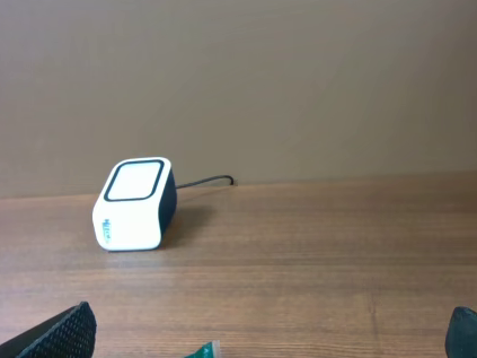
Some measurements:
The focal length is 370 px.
Operator: What's the spacing between the jaw tips and the scanner at (134,204)?
Robot: 412 mm
